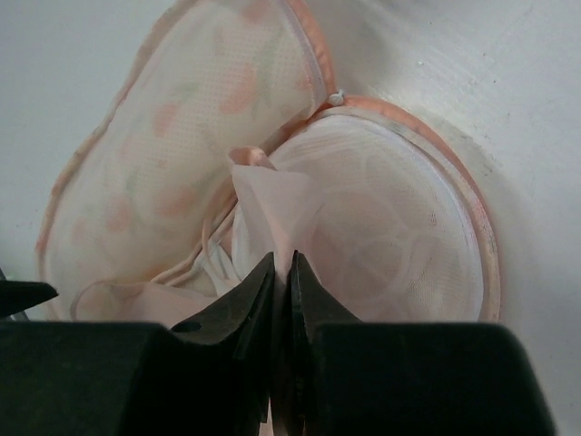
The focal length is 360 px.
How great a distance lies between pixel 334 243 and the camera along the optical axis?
220 mm

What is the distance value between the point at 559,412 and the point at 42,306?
431 millimetres

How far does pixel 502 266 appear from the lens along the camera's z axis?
0.615 ft

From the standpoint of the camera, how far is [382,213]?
0.206 m

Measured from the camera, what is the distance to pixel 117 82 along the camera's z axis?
0.310 meters

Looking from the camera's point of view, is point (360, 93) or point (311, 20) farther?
point (360, 93)

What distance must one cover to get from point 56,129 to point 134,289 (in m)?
0.195

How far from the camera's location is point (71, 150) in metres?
0.337

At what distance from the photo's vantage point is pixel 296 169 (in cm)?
21.6

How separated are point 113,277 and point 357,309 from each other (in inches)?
6.97

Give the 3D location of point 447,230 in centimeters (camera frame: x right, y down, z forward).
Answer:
(7.7, 0.7, 18.3)

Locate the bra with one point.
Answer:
[272, 195]

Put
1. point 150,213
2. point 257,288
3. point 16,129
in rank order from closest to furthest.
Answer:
point 257,288
point 150,213
point 16,129

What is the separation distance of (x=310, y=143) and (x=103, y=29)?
0.248 metres

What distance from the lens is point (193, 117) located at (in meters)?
0.201

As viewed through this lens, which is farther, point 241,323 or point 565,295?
point 565,295

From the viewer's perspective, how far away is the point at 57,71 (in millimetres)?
345

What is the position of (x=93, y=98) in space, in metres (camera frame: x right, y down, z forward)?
(-0.188, -0.108, 0.323)
